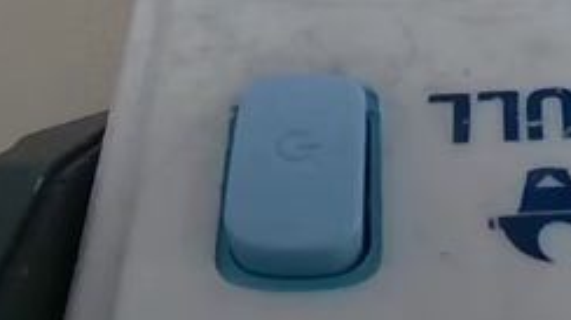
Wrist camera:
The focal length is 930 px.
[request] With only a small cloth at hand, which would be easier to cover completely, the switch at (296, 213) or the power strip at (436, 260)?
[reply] the switch
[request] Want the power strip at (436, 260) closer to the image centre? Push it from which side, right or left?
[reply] right
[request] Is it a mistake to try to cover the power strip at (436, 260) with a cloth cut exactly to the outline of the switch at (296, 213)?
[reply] yes
